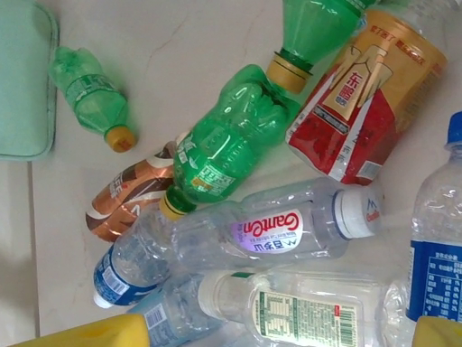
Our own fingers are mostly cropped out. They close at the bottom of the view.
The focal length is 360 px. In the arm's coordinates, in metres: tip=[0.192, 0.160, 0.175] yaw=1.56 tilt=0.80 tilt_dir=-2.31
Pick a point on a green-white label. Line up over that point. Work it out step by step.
Green-white label: pixel (284, 318)
Where the gripper would land: (413, 277)
Error right in the image ≈ -0.078 m
Error up in the image ≈ -0.032 m
Image right, in the arm's axes = (cos(yaw), sin(yaw)) = (cos(1.56), sin(1.56)) = (0.011, 1.000)
Image up, in the arm's axes = (-sin(yaw), cos(yaw)) = (-1.000, 0.011)
Move = error right × image right + error up × image up = -0.078 × (0.011, 1.000) + (-0.032) × (-1.000, 0.011) = (0.031, -0.078) m
Target = tip + move = (0.192, 0.160) + (0.031, -0.078) = (0.223, 0.082) m
Distance to move = √(0.031² + (-0.078)²) = 0.084 m
Lined up already (within 0.02 m)? 0.084 ≥ 0.02, so no
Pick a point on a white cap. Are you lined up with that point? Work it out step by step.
White cap: pixel (356, 205)
Where the gripper would land: (413, 277)
Error right in the image ≈ -0.035 m
Error up in the image ≈ 0.039 m
Image right, in the arm's axes = (cos(yaw), sin(yaw)) = (cos(1.56), sin(1.56)) = (0.011, 1.000)
Image up, in the arm's axes = (-sin(yaw), cos(yaw)) = (-1.000, 0.011)
Move = error right × image right + error up × image up = -0.035 × (0.011, 1.000) + 0.039 × (-1.000, 0.011) = (-0.039, -0.035) m
Target = tip + move = (0.192, 0.160) + (-0.039, -0.035) = (0.153, 0.125) m
Distance to move = √((-0.039)² + (-0.035)²) = 0.052 m
Lined up (within 0.02 m)? 0.052 ≥ 0.02, so no
